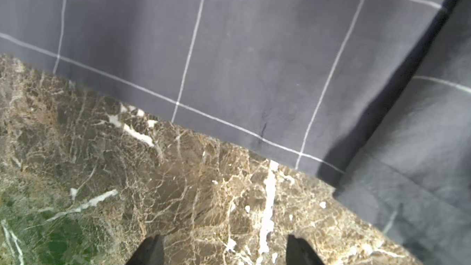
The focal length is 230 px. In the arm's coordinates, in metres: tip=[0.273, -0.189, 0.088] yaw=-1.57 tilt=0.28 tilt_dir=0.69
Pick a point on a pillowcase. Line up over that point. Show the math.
Pillowcase: at (188, 20)
Where the gripper would land: (248, 165)
Offset right in the picture ~ -0.036 m
Offset up in the picture ~ 0.089 m
Picture right, in the arm's axes = (cos(yaw), sin(yaw)) = (cos(-1.57), sin(-1.57)) = (0.001, -1.000)
Picture up, in the arm's axes = (-sin(yaw), cos(yaw)) = (1.000, 0.001)
Move = offset right * picture right + offset up * picture up = -0.036 * (0.001, -1.000) + 0.089 * (1.000, 0.001) = (0.089, 0.036) m
Goal = tip + move = (0.273, -0.189) + (0.089, 0.036) = (0.362, -0.153) m
Length of the move = sqrt(0.089**2 + 0.036**2) = 0.096 m
Lined up before the move (within 0.02 m)? 0.096 >= 0.02, so no
